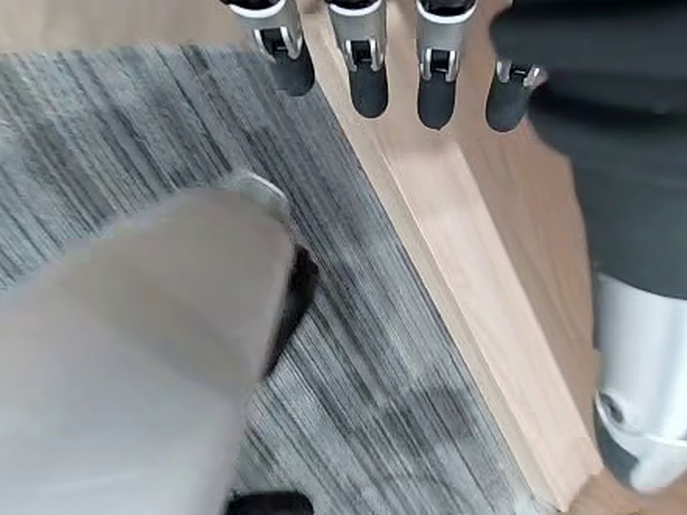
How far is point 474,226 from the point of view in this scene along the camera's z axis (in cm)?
64.2

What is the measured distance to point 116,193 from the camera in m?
0.54

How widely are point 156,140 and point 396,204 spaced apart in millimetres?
285

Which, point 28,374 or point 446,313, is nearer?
point 28,374

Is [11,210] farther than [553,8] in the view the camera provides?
Yes

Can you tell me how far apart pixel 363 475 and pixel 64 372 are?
0.61 metres

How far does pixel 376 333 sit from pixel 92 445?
55.6cm

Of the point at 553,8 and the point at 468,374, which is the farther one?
the point at 468,374

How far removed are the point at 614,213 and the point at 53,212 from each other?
567 mm

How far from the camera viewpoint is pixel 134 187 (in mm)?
548

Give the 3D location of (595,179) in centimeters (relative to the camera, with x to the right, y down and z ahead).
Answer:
(3.2, -1.0, 5.8)

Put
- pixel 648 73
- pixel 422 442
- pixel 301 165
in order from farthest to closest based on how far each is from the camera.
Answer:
pixel 422 442
pixel 301 165
pixel 648 73

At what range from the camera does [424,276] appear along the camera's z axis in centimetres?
67.2

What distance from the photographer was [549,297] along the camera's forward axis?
0.70 m

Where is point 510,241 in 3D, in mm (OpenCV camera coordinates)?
(237, -22, 667)

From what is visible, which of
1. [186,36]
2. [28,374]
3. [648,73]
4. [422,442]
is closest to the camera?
[648,73]

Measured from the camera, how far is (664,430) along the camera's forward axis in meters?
0.07

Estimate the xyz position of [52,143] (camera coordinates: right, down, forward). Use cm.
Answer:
(-28.6, -11.4, 51.7)

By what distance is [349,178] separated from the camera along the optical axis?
0.64 metres

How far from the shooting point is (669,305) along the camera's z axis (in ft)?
0.20

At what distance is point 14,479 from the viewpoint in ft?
0.38

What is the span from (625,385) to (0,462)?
129 millimetres
